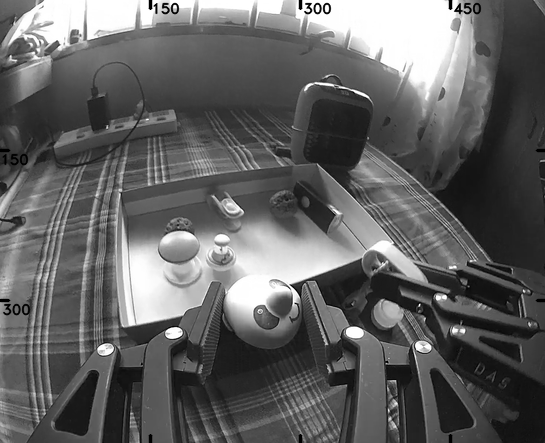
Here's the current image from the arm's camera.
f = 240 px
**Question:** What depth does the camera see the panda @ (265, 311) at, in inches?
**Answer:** 4.0 inches

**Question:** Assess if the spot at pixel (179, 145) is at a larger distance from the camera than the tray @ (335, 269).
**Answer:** yes

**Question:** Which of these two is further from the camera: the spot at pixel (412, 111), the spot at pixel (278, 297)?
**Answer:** the spot at pixel (412, 111)

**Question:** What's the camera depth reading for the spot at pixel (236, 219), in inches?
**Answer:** 9.6 inches

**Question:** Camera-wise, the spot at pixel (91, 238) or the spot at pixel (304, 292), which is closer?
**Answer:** the spot at pixel (304, 292)

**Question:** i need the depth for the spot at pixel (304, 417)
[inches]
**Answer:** 4.7 inches

